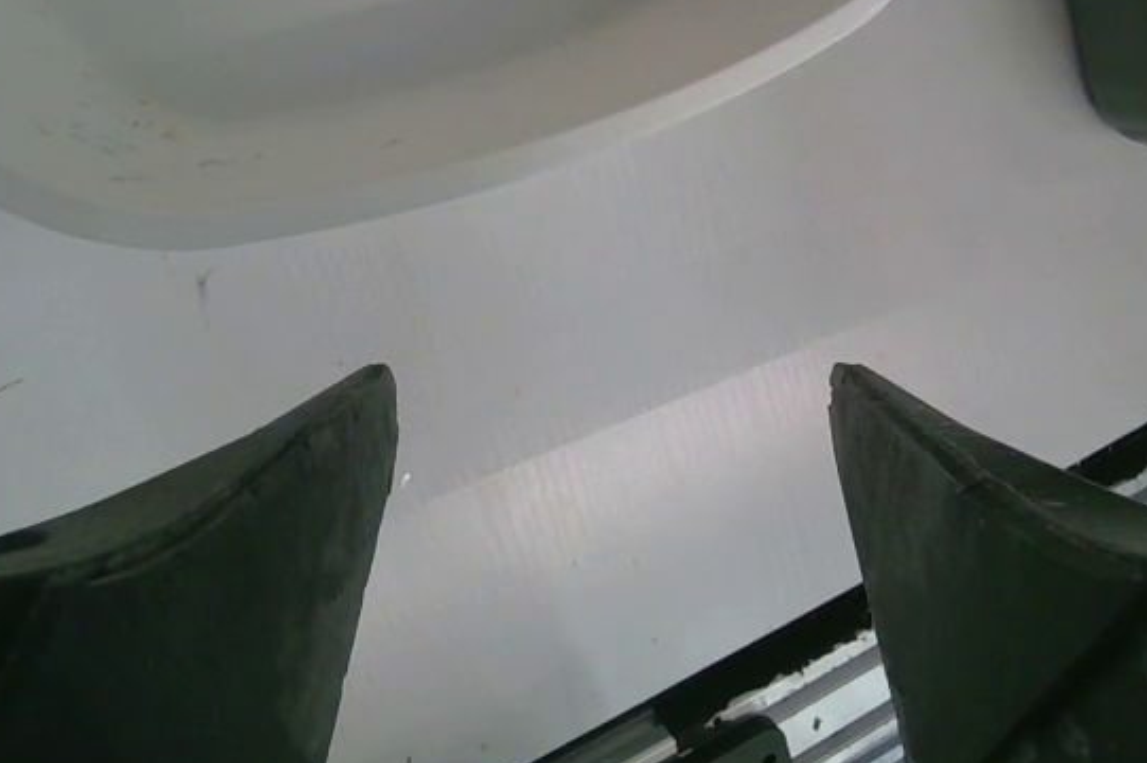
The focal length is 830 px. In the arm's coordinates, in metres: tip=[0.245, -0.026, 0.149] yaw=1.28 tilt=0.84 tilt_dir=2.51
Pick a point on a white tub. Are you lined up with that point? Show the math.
White tub: at (238, 37)
Spot straight below the gripper: (470, 302)
Offset right in the image ~ -0.068 m
Offset up in the image ~ 0.083 m
Image right, in the arm's axes = (cos(yaw), sin(yaw)) = (cos(1.28), sin(1.28)) = (0.287, 0.958)
Image up, in the arm's axes = (-sin(yaw), cos(yaw)) = (-0.958, 0.287)
Move = offset right * image right + offset up * image up = -0.068 * (0.287, 0.958) + 0.083 * (-0.958, 0.287) = (-0.099, -0.041) m
Target = tip + move = (0.245, -0.026) + (-0.099, -0.041) = (0.146, -0.067) m
Distance to move = sqrt((-0.099)**2 + (-0.041)**2) = 0.107 m
Lined up (within 0.02 m)? 0.107 >= 0.02, so no
